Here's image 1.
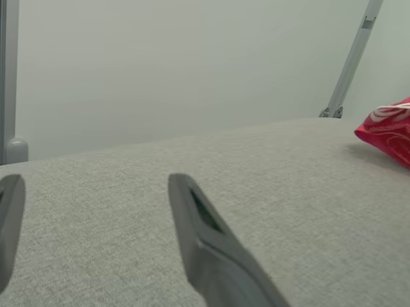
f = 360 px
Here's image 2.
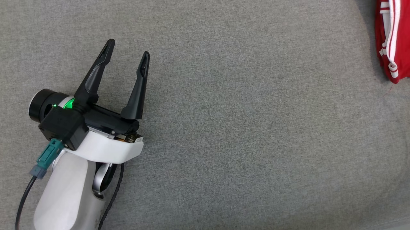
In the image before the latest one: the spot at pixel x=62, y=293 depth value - 0.15 m
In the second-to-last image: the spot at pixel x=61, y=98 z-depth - 0.58 m
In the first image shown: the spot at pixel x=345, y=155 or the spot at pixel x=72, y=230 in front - the spot at pixel x=72, y=230
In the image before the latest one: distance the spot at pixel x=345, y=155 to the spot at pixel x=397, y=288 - 0.21 m
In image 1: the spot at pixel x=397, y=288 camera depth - 0.23 m
